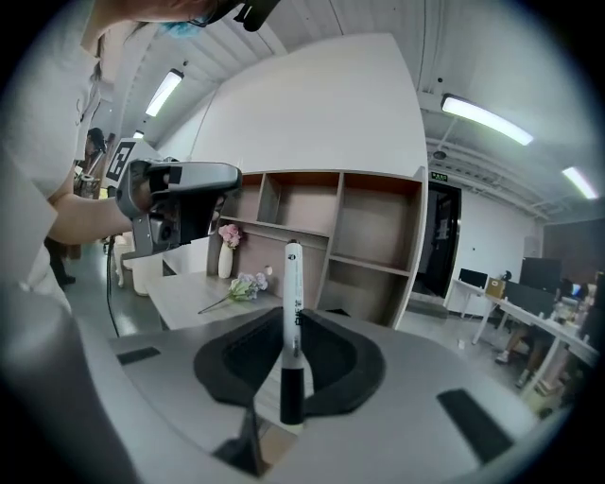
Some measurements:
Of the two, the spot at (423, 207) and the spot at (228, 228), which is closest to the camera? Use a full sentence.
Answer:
Of the spot at (423, 207) and the spot at (228, 228), the lower depth value goes to the spot at (423, 207).
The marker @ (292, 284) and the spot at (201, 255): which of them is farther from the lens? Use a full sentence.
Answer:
Checking the marker @ (292, 284) against the spot at (201, 255), the farther from the camera turns out to be the spot at (201, 255).
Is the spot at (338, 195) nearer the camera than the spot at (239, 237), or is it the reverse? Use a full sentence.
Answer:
Weighing the spot at (338, 195) against the spot at (239, 237) for camera distance, the nearer is the spot at (338, 195).
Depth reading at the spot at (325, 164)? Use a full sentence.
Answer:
The image puts the spot at (325, 164) at a depth of 60.3 cm.
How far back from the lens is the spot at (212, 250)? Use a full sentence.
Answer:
Measured from the camera, the spot at (212, 250) is 72.1 cm away.
